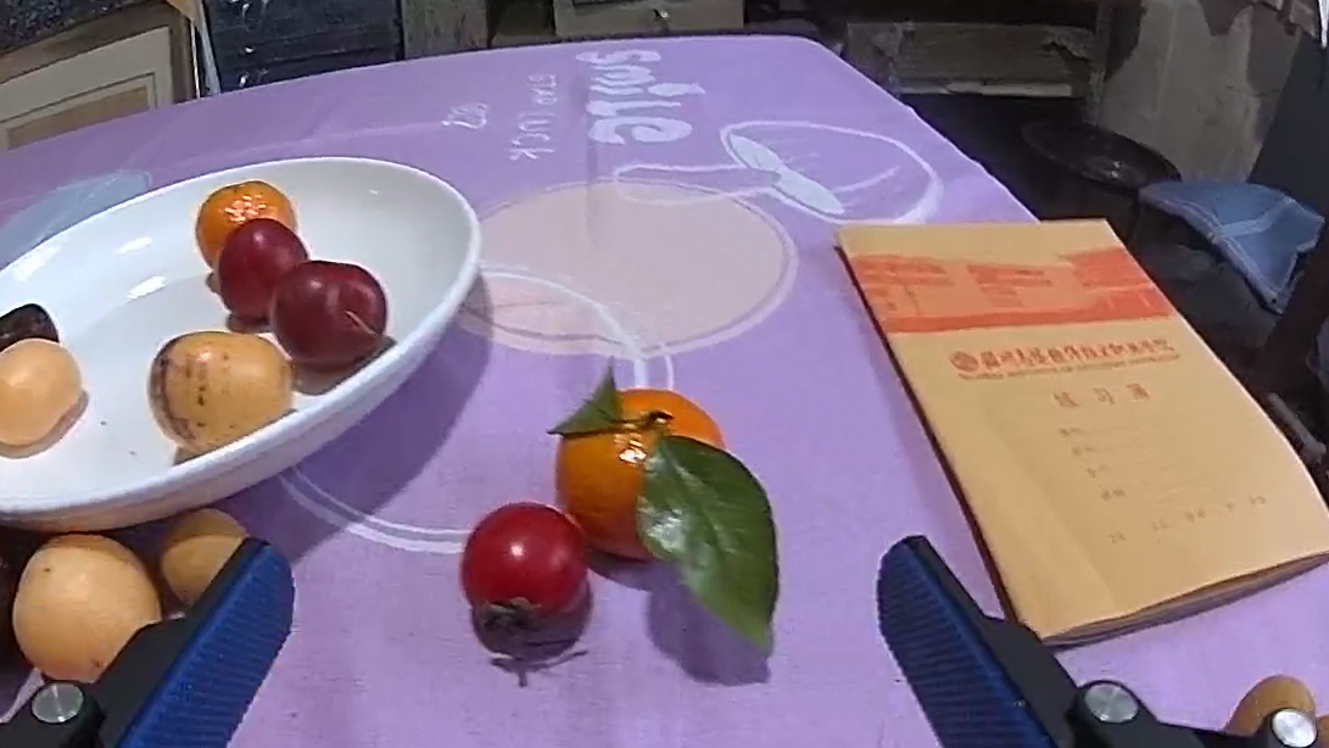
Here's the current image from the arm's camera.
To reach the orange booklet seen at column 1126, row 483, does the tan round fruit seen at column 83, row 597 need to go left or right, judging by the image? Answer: Right.
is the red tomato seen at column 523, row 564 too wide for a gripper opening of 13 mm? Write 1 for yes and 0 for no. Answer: 1
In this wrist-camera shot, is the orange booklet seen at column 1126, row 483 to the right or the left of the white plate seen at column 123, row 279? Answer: Right.
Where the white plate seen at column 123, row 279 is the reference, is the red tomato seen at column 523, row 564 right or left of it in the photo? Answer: Right.
